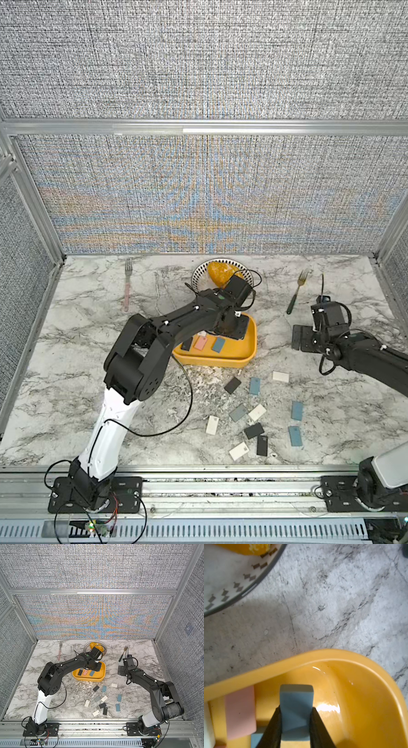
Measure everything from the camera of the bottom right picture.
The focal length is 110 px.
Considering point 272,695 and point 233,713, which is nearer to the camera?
point 233,713

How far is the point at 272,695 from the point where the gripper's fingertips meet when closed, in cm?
3.0

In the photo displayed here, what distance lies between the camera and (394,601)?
0.137 meters

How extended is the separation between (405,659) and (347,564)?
0.119 metres

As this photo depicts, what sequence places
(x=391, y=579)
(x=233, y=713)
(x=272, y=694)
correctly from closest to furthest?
(x=233, y=713), (x=272, y=694), (x=391, y=579)

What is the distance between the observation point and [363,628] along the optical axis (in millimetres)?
130

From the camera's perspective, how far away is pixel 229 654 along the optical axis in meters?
0.100

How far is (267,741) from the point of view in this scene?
58 mm

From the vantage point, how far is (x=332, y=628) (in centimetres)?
12.2

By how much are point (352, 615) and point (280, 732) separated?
0.119 metres

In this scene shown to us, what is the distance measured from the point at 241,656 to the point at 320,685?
8.4 centimetres

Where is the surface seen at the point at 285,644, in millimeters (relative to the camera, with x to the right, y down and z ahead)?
(-20, -1, 112)

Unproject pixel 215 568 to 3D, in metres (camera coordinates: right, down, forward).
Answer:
(-0.079, -0.063, 0.092)

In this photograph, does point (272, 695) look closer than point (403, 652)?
Yes

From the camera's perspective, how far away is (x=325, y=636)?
0.397ft

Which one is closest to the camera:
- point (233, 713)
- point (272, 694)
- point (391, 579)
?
point (233, 713)

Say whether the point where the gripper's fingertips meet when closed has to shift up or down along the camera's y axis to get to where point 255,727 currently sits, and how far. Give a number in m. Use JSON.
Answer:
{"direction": "down", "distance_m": 0.017}

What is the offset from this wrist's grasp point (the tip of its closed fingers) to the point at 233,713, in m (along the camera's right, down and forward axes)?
(-0.052, 0.002, -0.003)

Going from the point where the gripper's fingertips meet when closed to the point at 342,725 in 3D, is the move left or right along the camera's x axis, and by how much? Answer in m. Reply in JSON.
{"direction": "right", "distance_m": 0.049}

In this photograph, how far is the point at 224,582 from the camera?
0.306 ft

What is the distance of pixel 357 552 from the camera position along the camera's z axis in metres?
0.124

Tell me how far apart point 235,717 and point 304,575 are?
0.448 ft

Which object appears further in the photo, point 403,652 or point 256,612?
point 403,652

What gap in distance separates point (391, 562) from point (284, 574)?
11.5cm

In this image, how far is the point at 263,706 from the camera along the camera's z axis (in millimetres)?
109

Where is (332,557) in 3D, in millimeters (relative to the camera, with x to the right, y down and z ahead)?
(26, -82, 118)

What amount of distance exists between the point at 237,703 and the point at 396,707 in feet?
0.366
